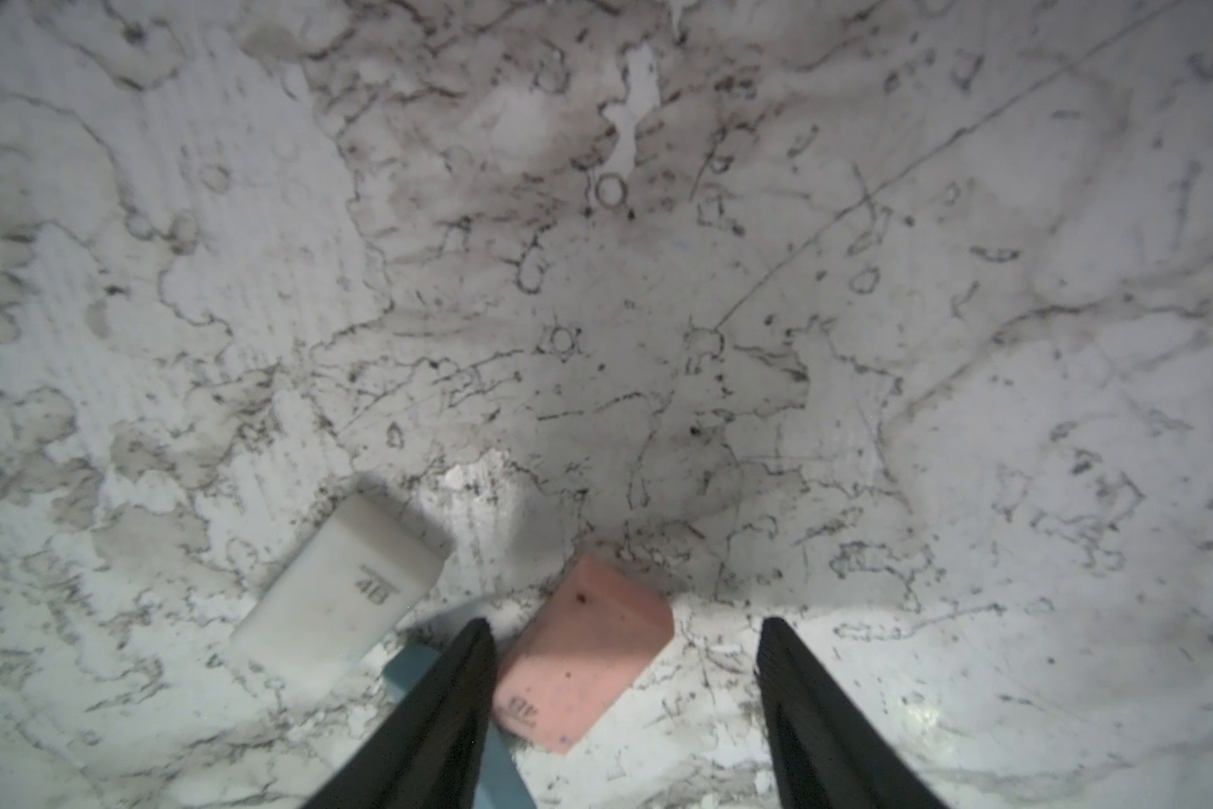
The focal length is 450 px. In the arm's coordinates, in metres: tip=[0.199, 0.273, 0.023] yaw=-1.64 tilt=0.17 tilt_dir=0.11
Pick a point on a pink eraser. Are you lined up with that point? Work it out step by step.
Pink eraser: at (588, 658)
Where the gripper would land: (634, 629)
Error right in the picture ≈ -0.009 m
Error up in the picture ≈ -0.008 m
Picture right, in the arm's axes = (cos(yaw), sin(yaw)) = (cos(-1.64), sin(-1.64)) = (-0.069, -0.998)
Picture up, in the arm's axes = (-sin(yaw), cos(yaw)) = (0.998, -0.069)
Move = error right * picture right + error up * picture up = -0.009 * (-0.069, -0.998) + (-0.008) * (0.998, -0.069) = (-0.007, 0.010) m
New position = tip + move = (0.199, 0.273) + (-0.007, 0.010) = (0.192, 0.283) m
Length of the move = sqrt((-0.007)^2 + 0.010^2) = 0.012 m
Lined up (within 0.02 m)? 0.012 < 0.02, so yes
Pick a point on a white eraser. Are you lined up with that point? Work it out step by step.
White eraser: at (344, 582)
Where the gripper would land: (634, 629)
Error right in the picture ≈ -0.061 m
Error up in the picture ≈ 0.012 m
Picture right, in the arm's axes = (cos(yaw), sin(yaw)) = (cos(-1.64), sin(-1.64)) = (-0.069, -0.998)
Picture up, in the arm's axes = (-sin(yaw), cos(yaw)) = (0.998, -0.069)
Move = error right * picture right + error up * picture up = -0.061 * (-0.069, -0.998) + 0.012 * (0.998, -0.069) = (0.016, 0.060) m
New position = tip + move = (0.199, 0.273) + (0.016, 0.060) = (0.215, 0.333) m
Length of the move = sqrt(0.016^2 + 0.060^2) = 0.062 m
Lined up (within 0.02 m)? 0.062 >= 0.02, so no
